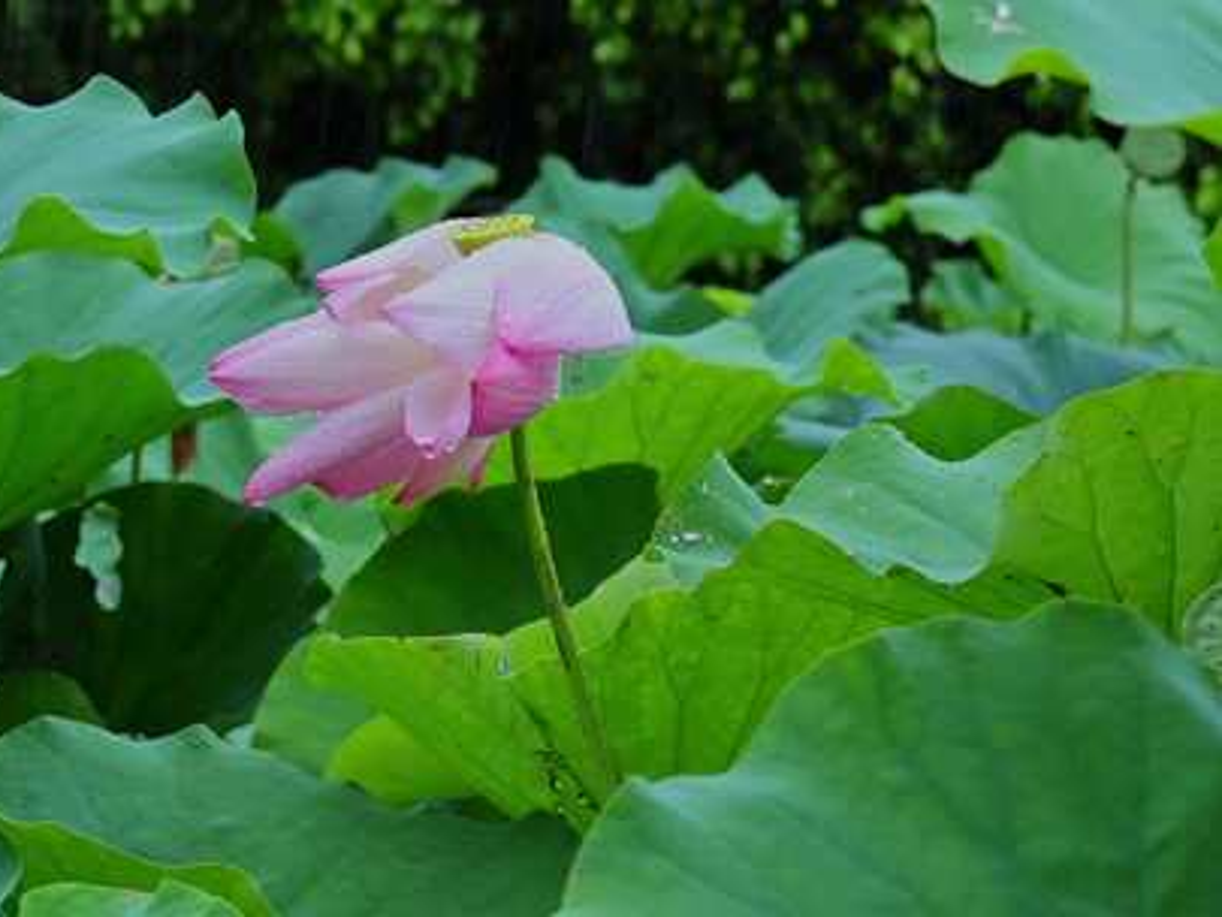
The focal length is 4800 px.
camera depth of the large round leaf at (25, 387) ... 10 ft
